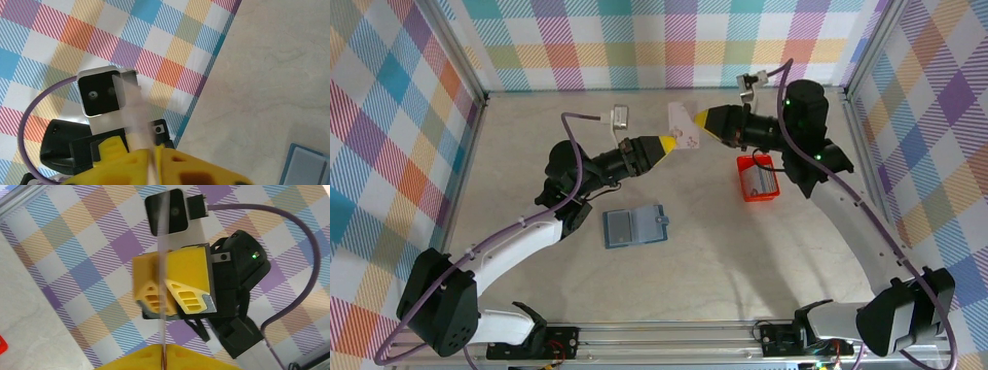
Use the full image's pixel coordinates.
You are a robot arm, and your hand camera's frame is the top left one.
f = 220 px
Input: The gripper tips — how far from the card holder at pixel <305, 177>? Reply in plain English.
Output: The gap is 41.3 cm.
